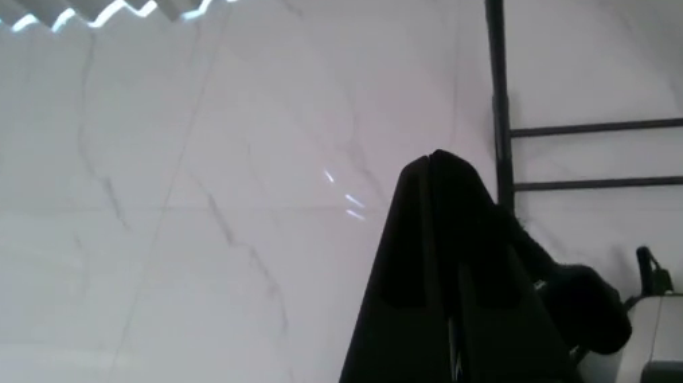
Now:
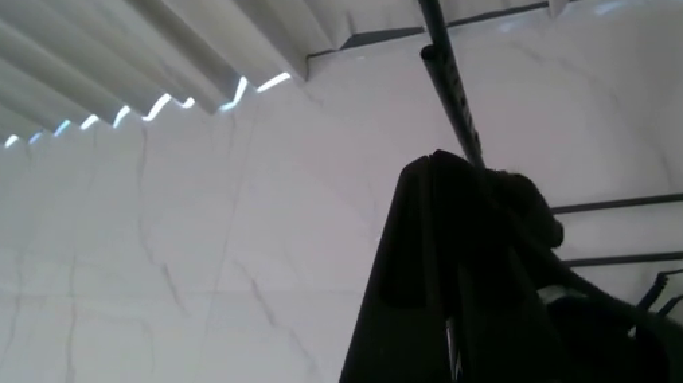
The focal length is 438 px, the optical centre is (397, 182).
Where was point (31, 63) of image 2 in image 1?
out of view
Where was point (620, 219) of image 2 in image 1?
[624, 142]
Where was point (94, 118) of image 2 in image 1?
[31, 19]
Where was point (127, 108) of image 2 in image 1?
[71, 10]
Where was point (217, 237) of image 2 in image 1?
[171, 150]
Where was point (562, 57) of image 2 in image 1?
out of view
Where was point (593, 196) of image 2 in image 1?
[596, 119]
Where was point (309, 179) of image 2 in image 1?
[282, 92]
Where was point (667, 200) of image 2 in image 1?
[675, 125]
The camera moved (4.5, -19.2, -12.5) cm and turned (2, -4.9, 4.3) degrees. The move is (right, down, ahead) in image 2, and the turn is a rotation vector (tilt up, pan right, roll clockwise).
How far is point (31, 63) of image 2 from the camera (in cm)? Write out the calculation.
In image 1: out of view, so can't triangulate
Depth by eye ~ 166.4 cm
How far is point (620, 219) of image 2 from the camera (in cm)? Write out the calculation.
In image 1: (624, 142)
Lens distortion: small
Without the rotation = (624, 142) rotated by (-2, 4.9, -4.3) degrees = (670, 137)
Disparity in y = 137 - 219 = -82 px
Pixels from centre = 137 - 182 = -45 px
Depth = (focal length * move down - pixels from centre * move ahead) / disparity = (438 * (-19.2) - (-45) * (-12.5)) / (-82) = (-8409.6 - 562.5) / (-82) = -8972.1 / (-82) = 109.4 cm
